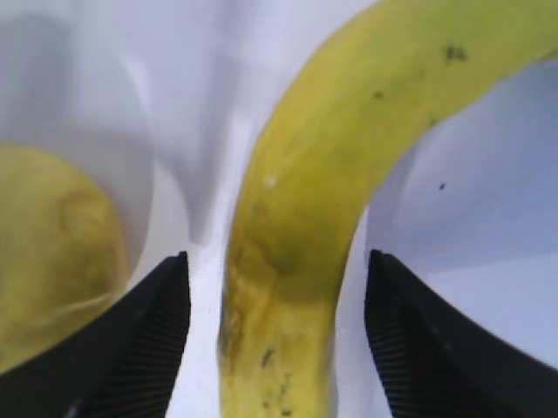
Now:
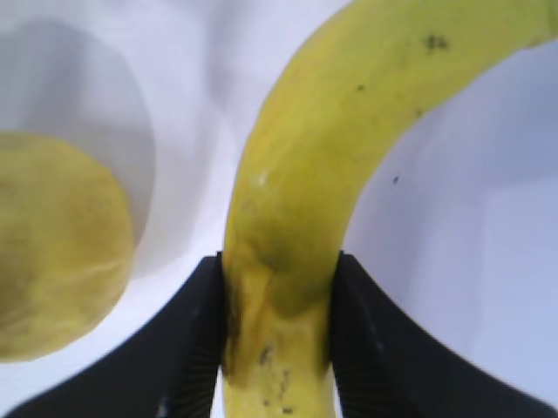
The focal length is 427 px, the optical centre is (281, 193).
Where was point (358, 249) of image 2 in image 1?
hidden
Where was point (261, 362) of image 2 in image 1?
moved
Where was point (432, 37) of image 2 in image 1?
moved
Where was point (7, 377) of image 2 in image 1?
out of view
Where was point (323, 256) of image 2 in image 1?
moved
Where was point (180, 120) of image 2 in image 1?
[181, 122]
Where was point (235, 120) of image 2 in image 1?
[246, 120]
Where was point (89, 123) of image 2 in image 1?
[78, 128]
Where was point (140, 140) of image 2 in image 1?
[136, 147]
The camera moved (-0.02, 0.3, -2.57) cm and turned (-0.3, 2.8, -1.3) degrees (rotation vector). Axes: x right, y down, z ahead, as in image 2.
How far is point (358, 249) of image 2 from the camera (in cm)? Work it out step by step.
In image 1: hidden, so can't triangulate
Depth ≈ 16.6 cm
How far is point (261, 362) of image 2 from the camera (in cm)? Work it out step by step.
In image 1: it moved, so can't triangulate
Depth ≈ 10.3 cm
